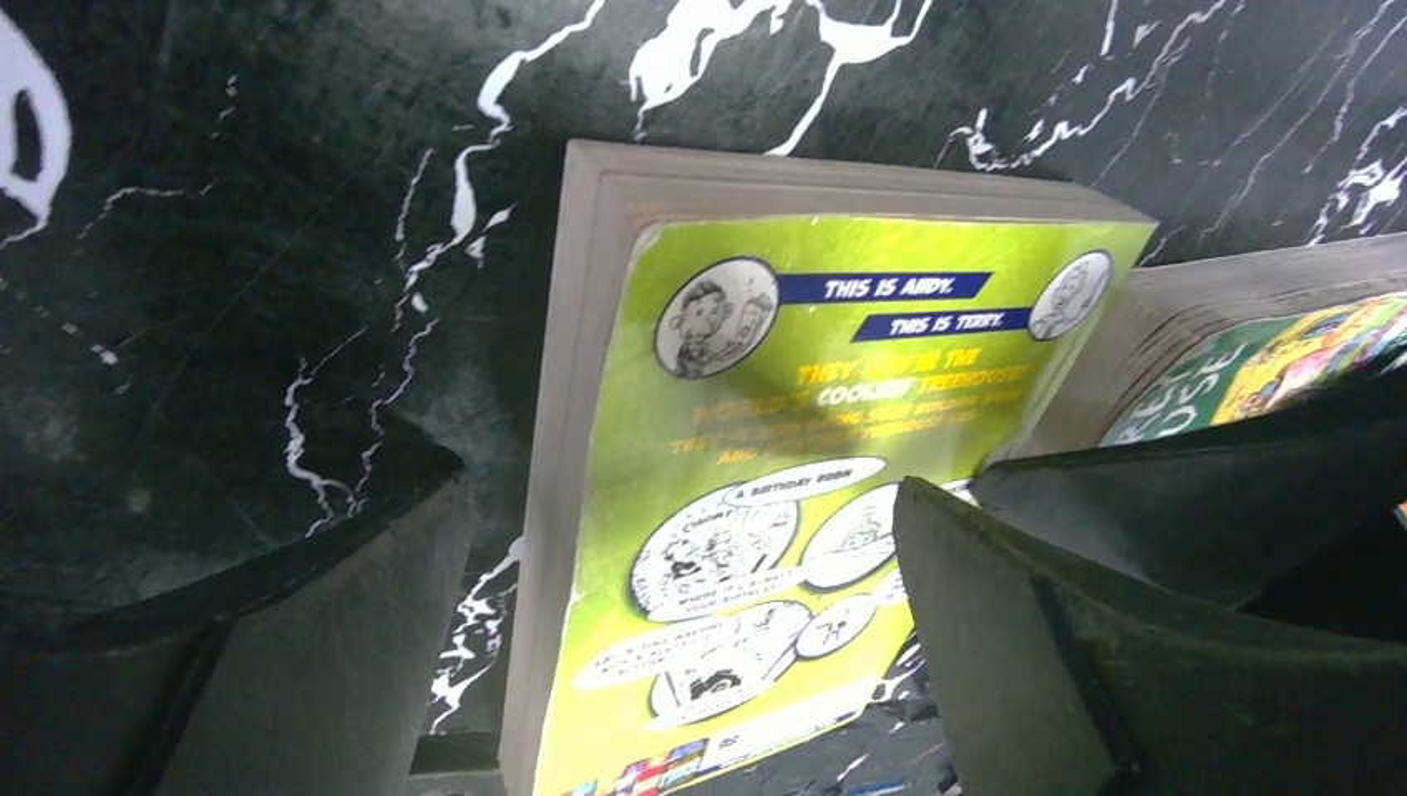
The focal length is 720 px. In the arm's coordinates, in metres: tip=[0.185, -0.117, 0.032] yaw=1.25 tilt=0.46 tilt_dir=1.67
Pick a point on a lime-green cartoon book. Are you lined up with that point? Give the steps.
Lime-green cartoon book: pixel (780, 481)
Spot straight below the gripper: (679, 490)
Offset right in the image ~ 0.021 m
Offset up in the image ~ 0.001 m
Image right, in the arm's axes = (cos(yaw), sin(yaw)) = (cos(1.25), sin(1.25)) = (0.315, 0.949)
Image up, in the arm's axes = (-sin(yaw), cos(yaw)) = (-0.949, 0.315)
Move = offset right * image right + offset up * image up = 0.021 * (0.315, 0.949) + 0.001 * (-0.949, 0.315) = (0.006, 0.020) m
New position = tip + move = (0.185, -0.117) + (0.006, 0.020) = (0.191, -0.097) m
Distance to move = sqrt(0.006**2 + 0.020**2) = 0.021 m
Lined up (within 0.02 m)? 0.021 >= 0.02, so no
